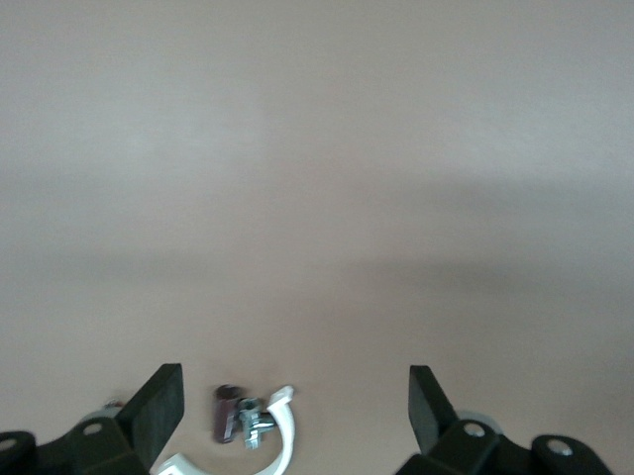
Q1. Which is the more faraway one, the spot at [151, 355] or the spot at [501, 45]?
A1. The spot at [151, 355].

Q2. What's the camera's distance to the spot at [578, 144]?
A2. About 40.6 centimeters.

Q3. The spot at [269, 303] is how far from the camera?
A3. About 44.5 centimeters.

